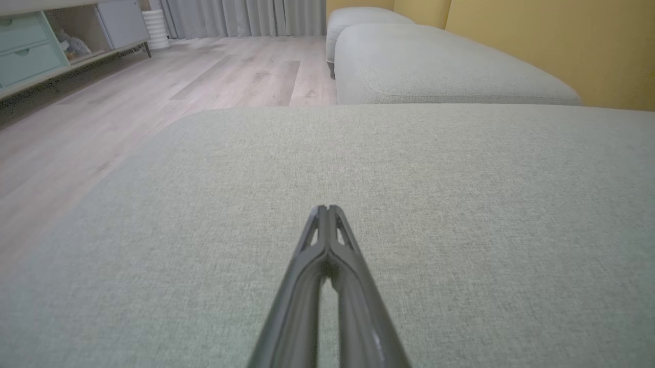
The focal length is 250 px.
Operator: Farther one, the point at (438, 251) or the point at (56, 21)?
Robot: The point at (56, 21)
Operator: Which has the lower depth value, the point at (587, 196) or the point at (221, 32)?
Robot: The point at (587, 196)
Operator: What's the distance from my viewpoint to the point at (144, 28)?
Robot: About 2.19 meters
